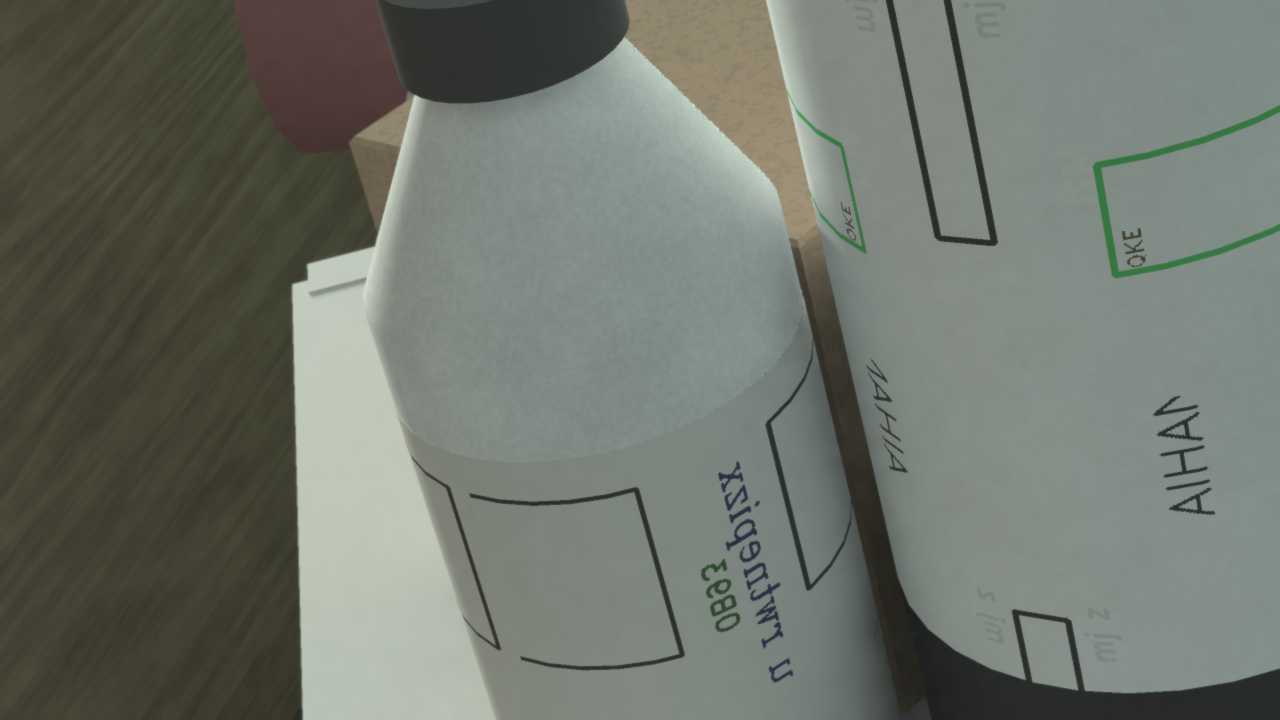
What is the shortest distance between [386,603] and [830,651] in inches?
4.98

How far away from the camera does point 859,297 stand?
0.38 m

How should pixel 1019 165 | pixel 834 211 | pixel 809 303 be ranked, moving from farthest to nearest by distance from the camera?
pixel 809 303
pixel 834 211
pixel 1019 165

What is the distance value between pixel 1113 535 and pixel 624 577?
0.06m

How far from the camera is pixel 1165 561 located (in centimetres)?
37.3

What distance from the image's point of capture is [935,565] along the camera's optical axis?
39.4cm

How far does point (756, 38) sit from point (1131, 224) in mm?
133

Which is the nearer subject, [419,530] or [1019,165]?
[1019,165]

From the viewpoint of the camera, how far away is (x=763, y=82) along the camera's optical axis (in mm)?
457

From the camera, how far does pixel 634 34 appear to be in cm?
48.3

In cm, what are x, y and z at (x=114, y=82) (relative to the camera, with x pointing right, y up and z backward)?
(-21.0, 11.1, -120.6)

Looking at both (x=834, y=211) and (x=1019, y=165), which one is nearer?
(x=1019, y=165)

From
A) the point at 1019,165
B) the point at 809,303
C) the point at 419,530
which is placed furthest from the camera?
the point at 419,530

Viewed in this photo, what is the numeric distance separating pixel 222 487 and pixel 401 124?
0.82 m

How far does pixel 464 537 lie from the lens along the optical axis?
39.6 centimetres

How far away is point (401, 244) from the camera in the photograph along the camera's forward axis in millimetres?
382

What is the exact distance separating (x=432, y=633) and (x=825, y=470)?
12.1 cm

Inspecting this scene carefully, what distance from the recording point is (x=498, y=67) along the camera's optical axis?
36.5 cm

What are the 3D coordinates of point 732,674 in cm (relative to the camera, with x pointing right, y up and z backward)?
(1.2, -4.1, -39.8)

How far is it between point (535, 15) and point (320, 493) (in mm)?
202

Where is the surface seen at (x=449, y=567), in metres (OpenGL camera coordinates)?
(-0.026, -0.028, -0.408)

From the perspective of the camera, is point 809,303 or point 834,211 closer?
point 834,211

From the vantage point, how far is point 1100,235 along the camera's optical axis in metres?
0.35
